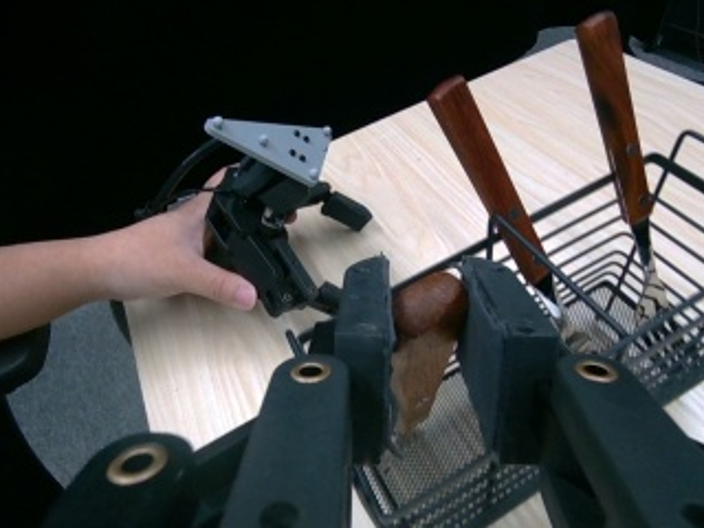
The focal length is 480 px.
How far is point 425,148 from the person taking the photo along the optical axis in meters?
0.48

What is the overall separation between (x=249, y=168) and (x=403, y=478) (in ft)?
0.71

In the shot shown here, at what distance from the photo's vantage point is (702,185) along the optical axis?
0.697 ft

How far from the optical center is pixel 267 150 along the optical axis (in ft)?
0.94

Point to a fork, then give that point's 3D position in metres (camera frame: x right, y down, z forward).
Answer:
(621, 133), at (0.121, -0.059, 0.206)

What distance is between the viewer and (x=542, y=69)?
1.784 ft

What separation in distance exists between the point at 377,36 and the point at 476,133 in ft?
3.73

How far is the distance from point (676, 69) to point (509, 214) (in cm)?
177.6

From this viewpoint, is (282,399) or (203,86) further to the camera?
(203,86)

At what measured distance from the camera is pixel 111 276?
1.083ft

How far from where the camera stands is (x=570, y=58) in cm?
55.0

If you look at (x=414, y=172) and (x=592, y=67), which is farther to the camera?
(x=414, y=172)

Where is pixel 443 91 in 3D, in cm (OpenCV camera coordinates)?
(3.5, -6.5, 17.9)

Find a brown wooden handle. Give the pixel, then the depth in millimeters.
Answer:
[427, 306], 96 millimeters

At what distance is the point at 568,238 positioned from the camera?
1.219ft

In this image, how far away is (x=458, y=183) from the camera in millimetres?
439

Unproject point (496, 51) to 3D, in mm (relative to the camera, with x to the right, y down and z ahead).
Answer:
(457, -673, 1482)

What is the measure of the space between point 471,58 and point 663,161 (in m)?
1.36

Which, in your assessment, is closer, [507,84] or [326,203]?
[326,203]
